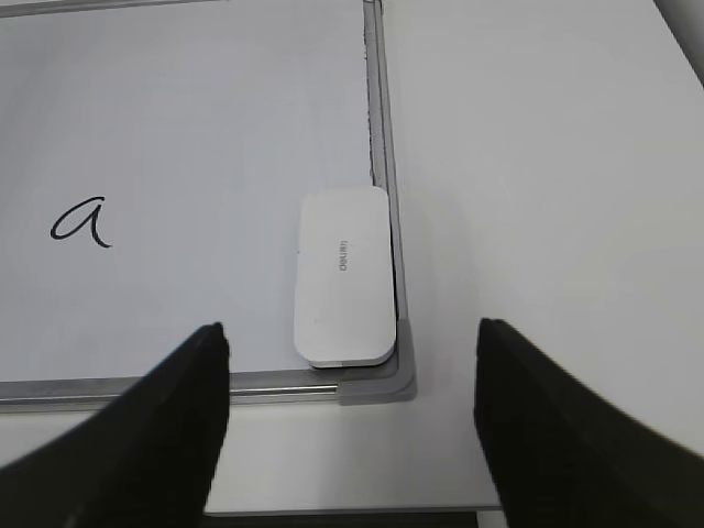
How far forward along the gripper's axis does the eraser near (343, 278) sit relative to the gripper's fingertips? Give it in inches.
=> Approximately 8.3 in.
